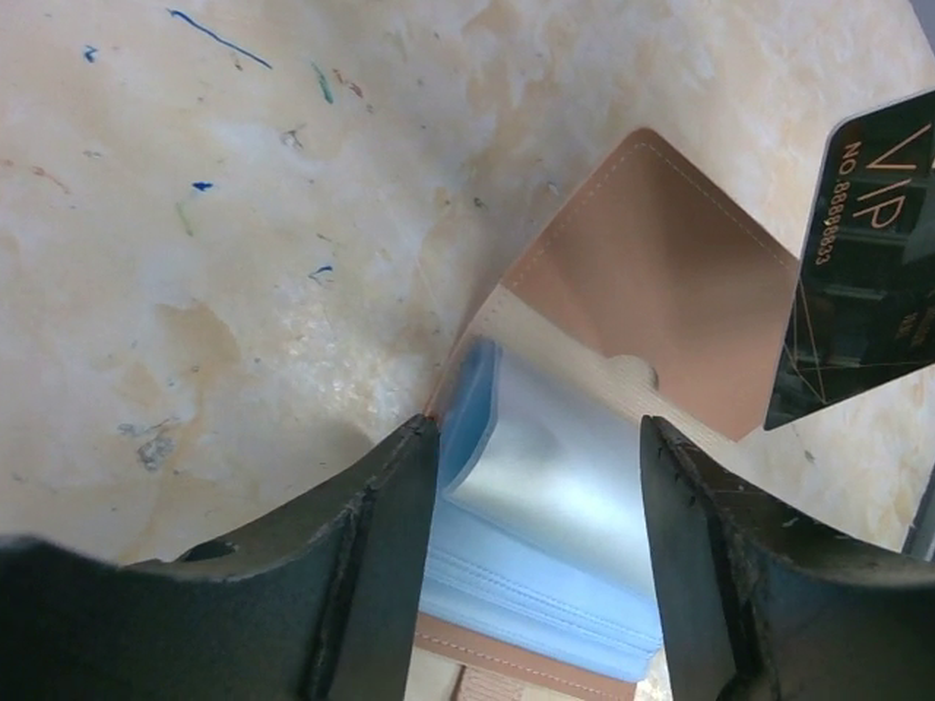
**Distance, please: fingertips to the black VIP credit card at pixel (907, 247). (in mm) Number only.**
85

